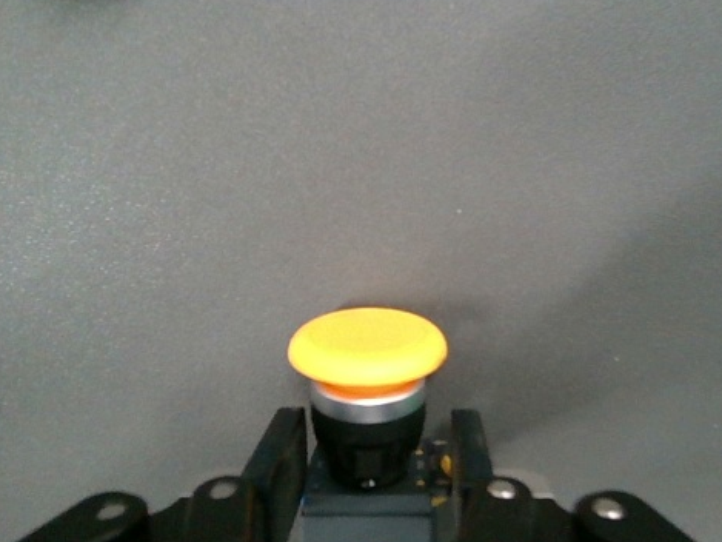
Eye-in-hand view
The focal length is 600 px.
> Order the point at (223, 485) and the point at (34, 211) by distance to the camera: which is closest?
The point at (223, 485).
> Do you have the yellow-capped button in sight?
Yes.
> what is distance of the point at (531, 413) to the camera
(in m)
0.172 m.
